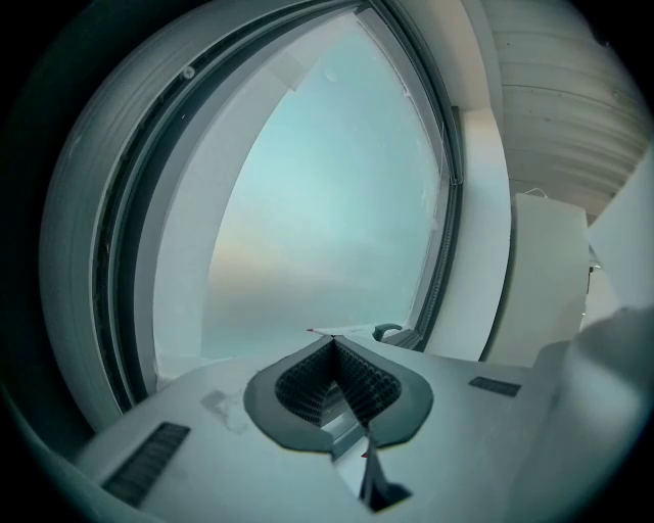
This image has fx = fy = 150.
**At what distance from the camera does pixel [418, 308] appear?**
23.7 in

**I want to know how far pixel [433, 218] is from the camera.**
24.5 in

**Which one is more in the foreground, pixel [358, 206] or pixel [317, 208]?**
Pixel [317, 208]

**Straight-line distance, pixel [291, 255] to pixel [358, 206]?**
5.6 in

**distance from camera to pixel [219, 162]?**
4.1 in

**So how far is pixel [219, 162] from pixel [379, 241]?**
11.6 in

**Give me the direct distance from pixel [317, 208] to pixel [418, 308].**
25.1 in

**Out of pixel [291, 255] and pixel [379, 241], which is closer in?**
Pixel [291, 255]

